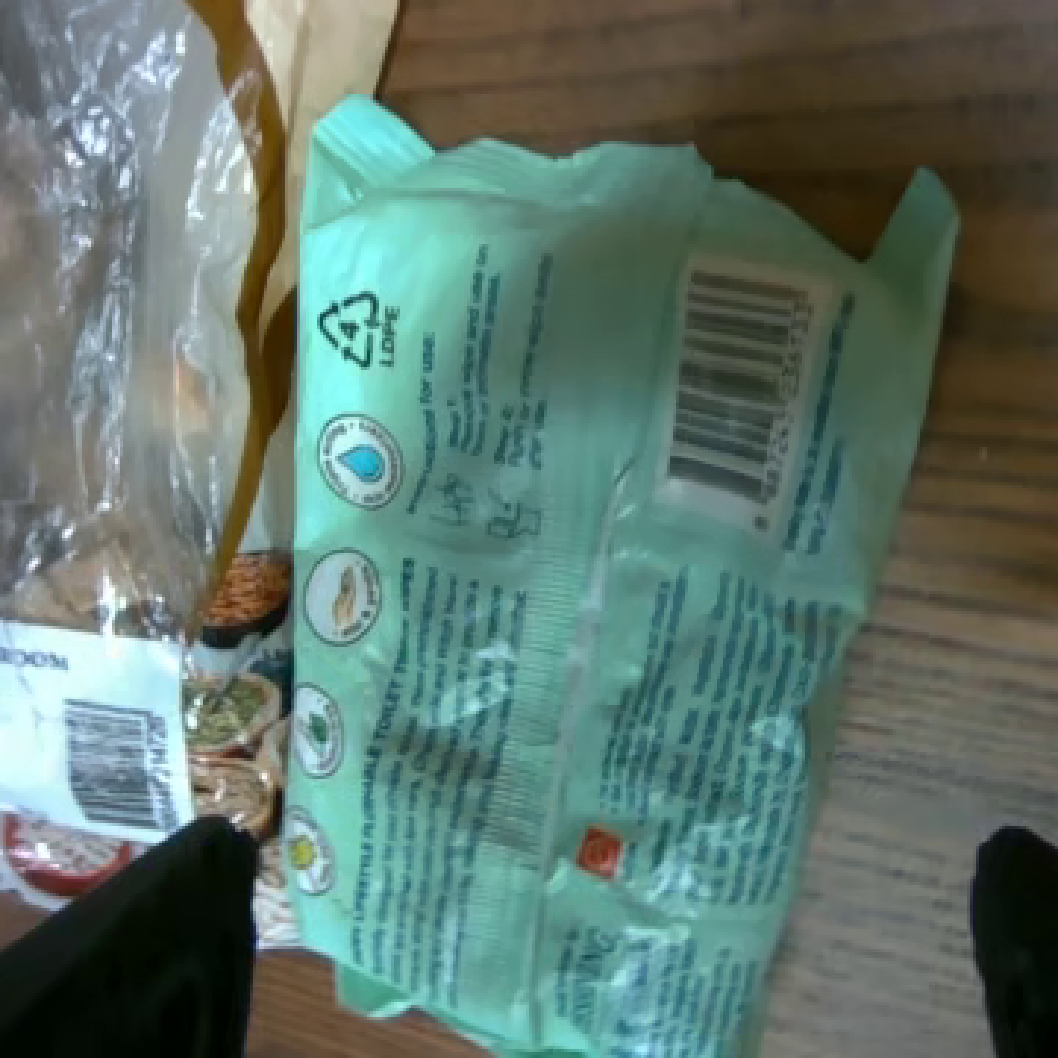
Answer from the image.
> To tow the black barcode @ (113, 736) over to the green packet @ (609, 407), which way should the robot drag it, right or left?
Right.
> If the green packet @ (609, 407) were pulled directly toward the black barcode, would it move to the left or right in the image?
Left.
